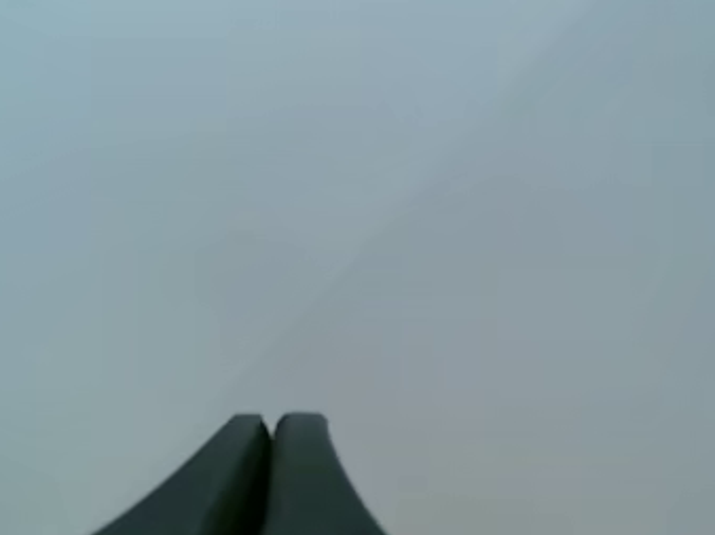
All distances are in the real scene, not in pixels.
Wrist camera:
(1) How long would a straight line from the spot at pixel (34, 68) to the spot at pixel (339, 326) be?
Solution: approx. 21.3 centimetres
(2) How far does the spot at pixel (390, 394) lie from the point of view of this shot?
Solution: approx. 49.7 centimetres
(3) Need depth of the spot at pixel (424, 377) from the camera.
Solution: approx. 48.6 centimetres
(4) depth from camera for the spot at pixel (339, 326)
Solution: approx. 47.4 centimetres
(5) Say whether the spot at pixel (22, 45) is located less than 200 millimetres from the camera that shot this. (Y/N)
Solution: N
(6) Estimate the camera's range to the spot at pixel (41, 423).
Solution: approx. 55.5 centimetres
